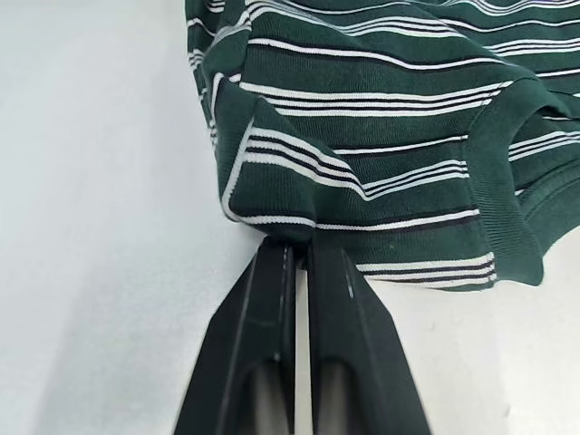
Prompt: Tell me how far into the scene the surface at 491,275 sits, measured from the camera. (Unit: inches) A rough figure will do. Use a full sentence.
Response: The distance between the lens and the surface at 491,275 is 4 inches.

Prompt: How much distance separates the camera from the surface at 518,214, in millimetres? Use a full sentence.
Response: In this image, the depth of the surface at 518,214 is roughly 116 millimetres.

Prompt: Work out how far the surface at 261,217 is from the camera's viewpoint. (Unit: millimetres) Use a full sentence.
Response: From the lens, the surface at 261,217 is about 86 millimetres away.

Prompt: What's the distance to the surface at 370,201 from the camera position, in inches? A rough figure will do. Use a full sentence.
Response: Seen from the camera, the surface at 370,201 lies at a depth of 4 inches.

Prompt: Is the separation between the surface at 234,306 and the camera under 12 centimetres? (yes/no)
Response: Yes

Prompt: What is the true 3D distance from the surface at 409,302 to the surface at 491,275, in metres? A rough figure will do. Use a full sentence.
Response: The estimated distance from the surface at 491,275 to the surface at 409,302 is 0.04 metres.

